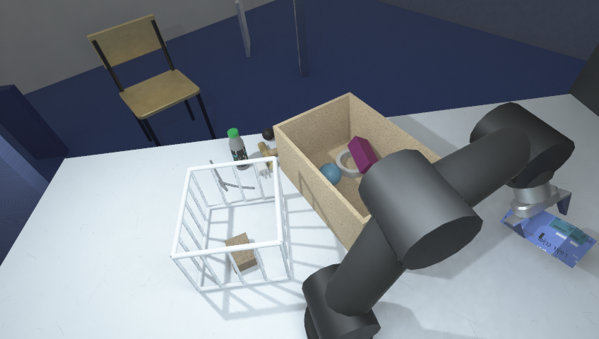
camera-to-pixel 551,253 distance - 585 mm.
sensor-to-pixel 380,147 distance - 903 mm.
the bottle seen at 237,148 vs the box seen at 241,257 farther - The bottle.
camera depth of the ball seen at 331,172 - 865 mm.
